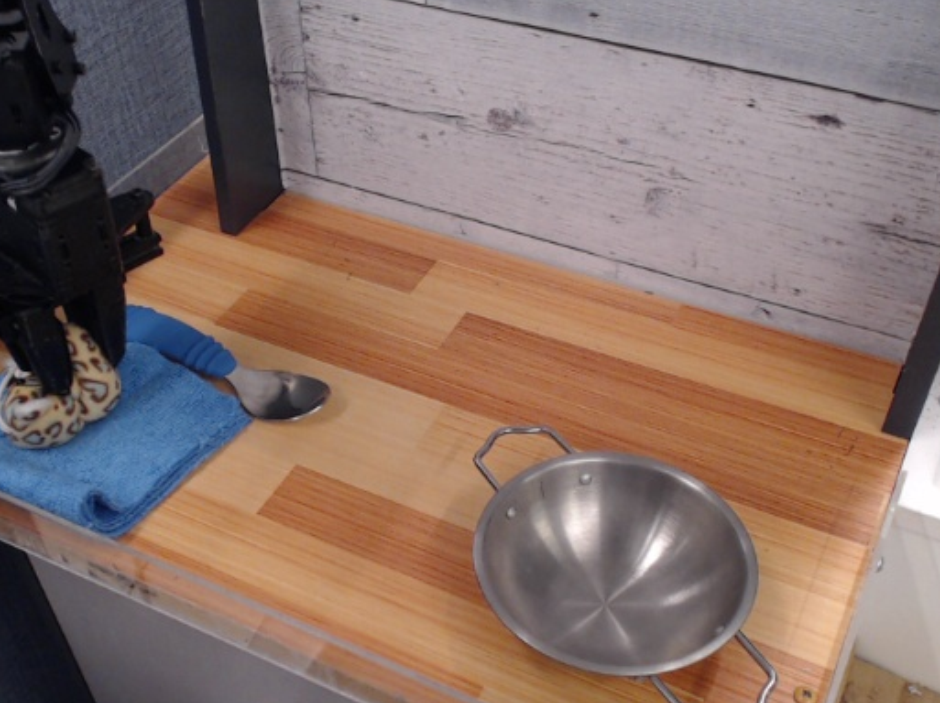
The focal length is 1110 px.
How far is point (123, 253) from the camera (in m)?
0.463
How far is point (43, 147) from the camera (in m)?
0.399
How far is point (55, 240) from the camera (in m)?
0.399
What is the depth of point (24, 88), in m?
0.382
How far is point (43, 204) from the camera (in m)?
0.387
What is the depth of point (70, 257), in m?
0.407
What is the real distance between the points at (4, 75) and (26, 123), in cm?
1.8
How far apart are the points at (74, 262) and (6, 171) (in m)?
0.039
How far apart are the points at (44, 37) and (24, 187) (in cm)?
5.1
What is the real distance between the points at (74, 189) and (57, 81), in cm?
3.8
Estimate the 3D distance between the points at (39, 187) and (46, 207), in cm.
0.7
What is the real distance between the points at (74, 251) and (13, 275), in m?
0.030
